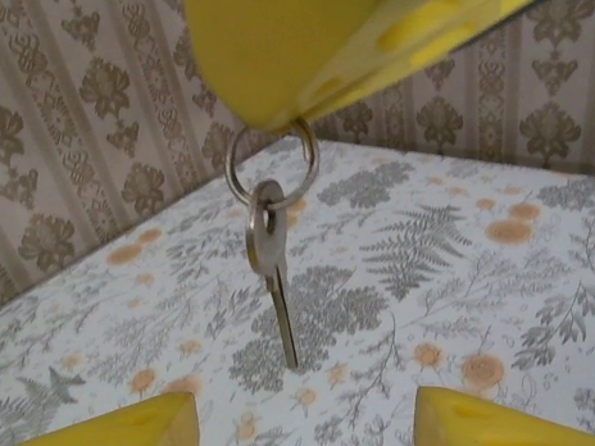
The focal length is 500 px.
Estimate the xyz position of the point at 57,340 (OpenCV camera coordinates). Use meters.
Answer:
(-0.222, 0.108, 0.454)

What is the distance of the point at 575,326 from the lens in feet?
1.184

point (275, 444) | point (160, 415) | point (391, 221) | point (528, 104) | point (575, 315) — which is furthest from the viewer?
point (528, 104)

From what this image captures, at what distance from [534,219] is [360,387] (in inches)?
10.11

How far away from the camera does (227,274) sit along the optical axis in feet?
1.633

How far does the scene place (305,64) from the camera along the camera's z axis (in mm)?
58

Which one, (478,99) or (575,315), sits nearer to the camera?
(575,315)

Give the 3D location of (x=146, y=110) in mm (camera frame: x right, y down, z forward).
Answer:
(-197, -146, 652)

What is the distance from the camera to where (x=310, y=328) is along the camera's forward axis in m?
0.409

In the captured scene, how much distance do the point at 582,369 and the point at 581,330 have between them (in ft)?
0.126

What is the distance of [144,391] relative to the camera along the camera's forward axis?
381mm

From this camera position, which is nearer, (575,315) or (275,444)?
(275,444)

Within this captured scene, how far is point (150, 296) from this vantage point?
1.603 ft

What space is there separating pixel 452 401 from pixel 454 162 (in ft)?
1.867

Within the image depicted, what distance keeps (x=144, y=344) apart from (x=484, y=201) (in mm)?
366

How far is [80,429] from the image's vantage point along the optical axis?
75 mm

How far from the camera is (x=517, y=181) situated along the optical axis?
0.550 metres

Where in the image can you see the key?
[278, 292]
